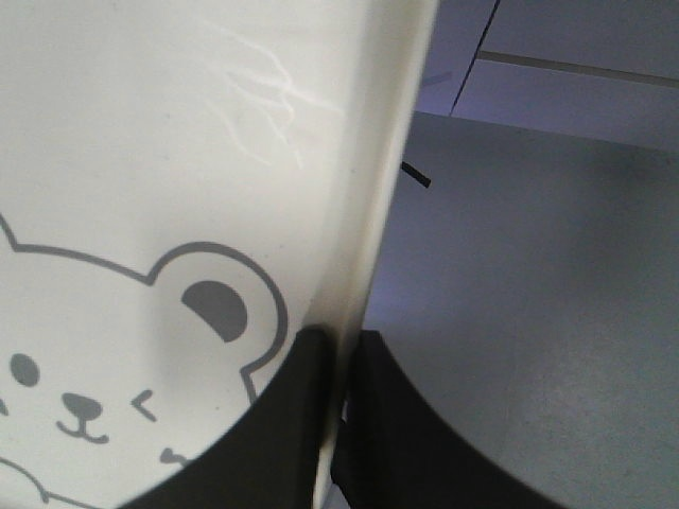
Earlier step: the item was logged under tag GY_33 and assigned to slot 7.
[request] How far is the spot at (98, 474) from where the picture was taken, in centimeters? Answer in JSON.
[reply] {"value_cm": 16.3}
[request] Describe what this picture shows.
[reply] A close-up from a gripper camera shows dark gripper tips at the edge of a white object printed with a winking cartoon bear, with a plain grey surface beyond it.
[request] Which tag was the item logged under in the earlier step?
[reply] GY_33
[request] I need the actual distance from the spot at (98, 474) to the spot at (501, 363), not the on-screen one. Use centimeters. Answer in JSON.
[reply] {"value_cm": 101.1}
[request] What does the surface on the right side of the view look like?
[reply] It is a plain, smooth grey surface in dim light.
